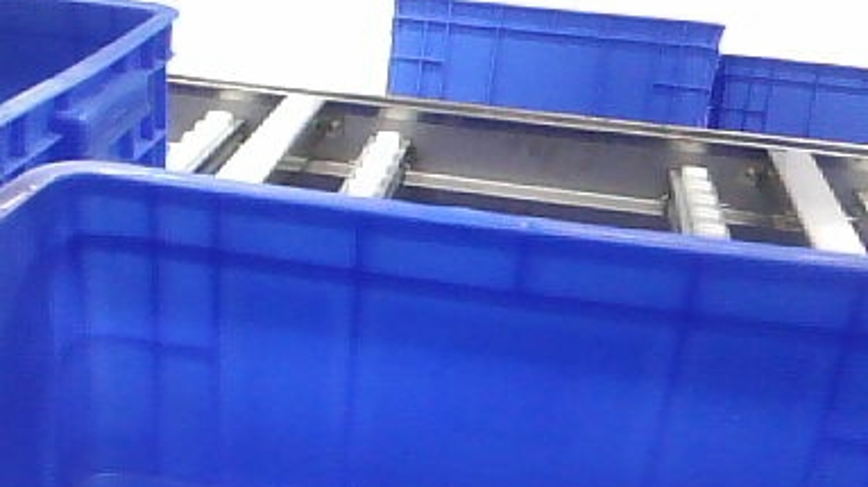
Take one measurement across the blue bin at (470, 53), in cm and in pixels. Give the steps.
Real span ≈ 41.4 cm
Opposite edges: (392, 43), (712, 76)
Apparent span = √((712 − 392)² + (76 − 43)²) = 322 px
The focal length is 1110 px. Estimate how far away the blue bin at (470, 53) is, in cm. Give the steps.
Distance from the camera = focal length × real span ÷ apparent span = 1110 × 41.4 ÷ 322 = 142.7 cm
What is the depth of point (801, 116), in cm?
169.8
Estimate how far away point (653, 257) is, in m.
0.454
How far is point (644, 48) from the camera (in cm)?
143.4
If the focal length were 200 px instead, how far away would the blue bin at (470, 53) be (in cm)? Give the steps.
Distance from the camera = focal length × real span ÷ apparent span = 200 × 41.4 ÷ 322 = 25.7 cm
